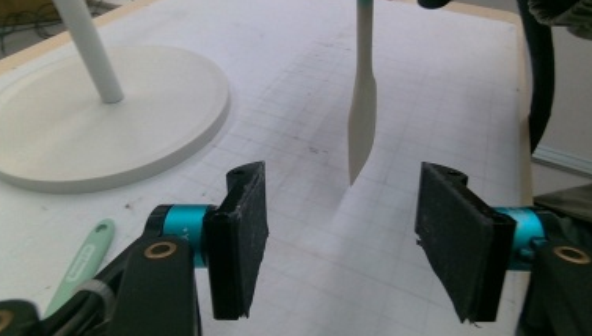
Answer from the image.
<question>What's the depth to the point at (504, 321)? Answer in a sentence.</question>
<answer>The camera is 187 mm from the point at (504, 321).</answer>
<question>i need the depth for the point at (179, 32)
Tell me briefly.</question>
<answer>441 mm.</answer>
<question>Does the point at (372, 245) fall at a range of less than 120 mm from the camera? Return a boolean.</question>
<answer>false</answer>
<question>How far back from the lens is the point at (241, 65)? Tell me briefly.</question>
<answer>Somewhere near 384 mm.</answer>
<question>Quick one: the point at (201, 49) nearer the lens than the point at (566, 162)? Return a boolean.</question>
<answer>true</answer>
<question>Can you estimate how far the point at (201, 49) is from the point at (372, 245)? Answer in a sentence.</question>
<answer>That's roughly 312 mm.</answer>
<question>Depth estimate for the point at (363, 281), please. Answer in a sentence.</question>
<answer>Its depth is about 204 mm.</answer>
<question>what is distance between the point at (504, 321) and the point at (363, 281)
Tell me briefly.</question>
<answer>About 82 mm apart.</answer>
